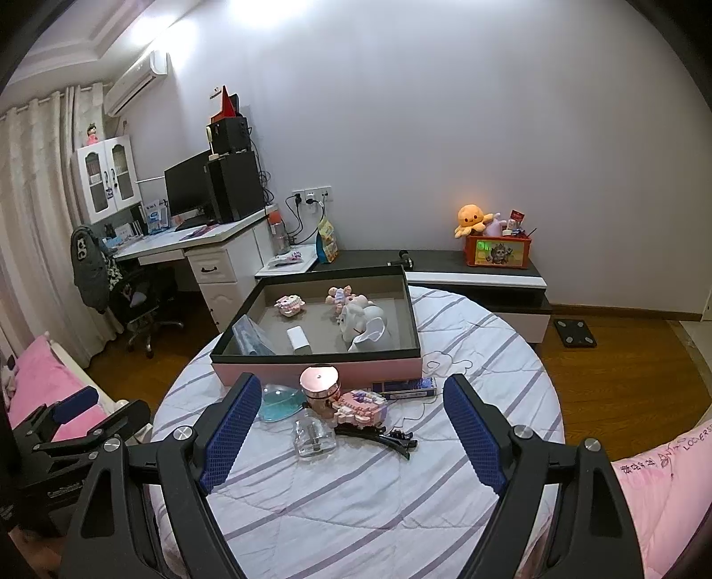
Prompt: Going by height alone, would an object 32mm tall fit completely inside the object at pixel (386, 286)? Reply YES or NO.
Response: YES

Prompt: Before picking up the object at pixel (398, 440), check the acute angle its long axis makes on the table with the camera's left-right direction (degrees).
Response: about 27 deg

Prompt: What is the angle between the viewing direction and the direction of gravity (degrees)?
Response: about 61 deg

